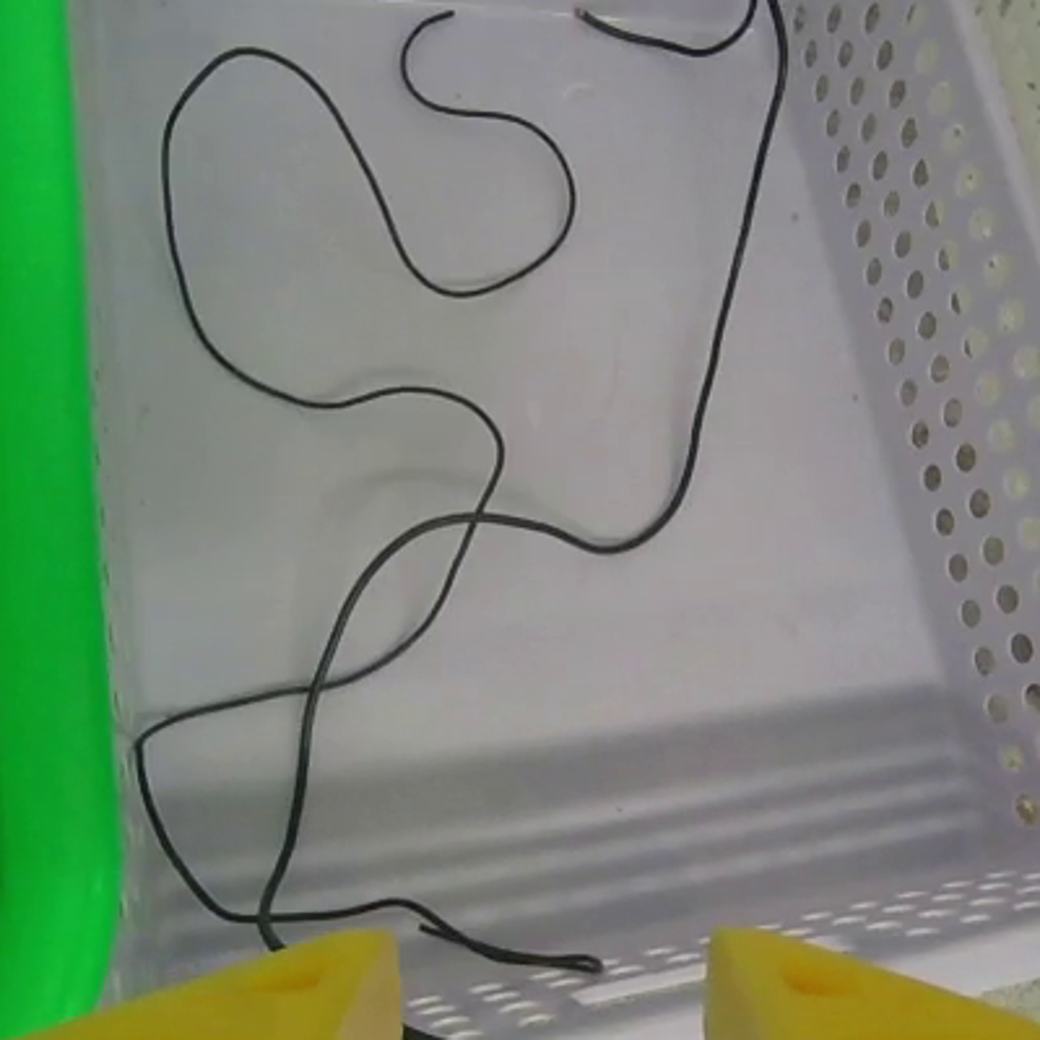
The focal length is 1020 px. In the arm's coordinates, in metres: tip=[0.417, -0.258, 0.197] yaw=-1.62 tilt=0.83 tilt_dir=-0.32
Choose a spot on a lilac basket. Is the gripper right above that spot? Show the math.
Lilac basket: at (994, 575)
Spot straight below the gripper: (358, 973)
Gap right in the picture ≈ 0.173 m
Gap up in the picture ≈ 0.108 m
Picture right, in the arm's axes = (cos(yaw), sin(yaw)) = (cos(-1.62), sin(-1.62)) = (-0.049, -0.999)
Picture up, in the arm's axes = (-sin(yaw), cos(yaw)) = (0.999, -0.049)
Move = gap right * picture right + gap up * picture up = 0.173 * (-0.049, -0.999) + 0.108 * (0.999, -0.049) = (0.099, -0.178) m
New position = tip + move = (0.417, -0.258) + (0.099, -0.178) = (0.516, -0.436) m
Distance to move = sqrt(0.099^2 + (-0.178)^2) = 0.204 m
Lined up (within 0.02 m)? 0.204 >= 0.02, so no
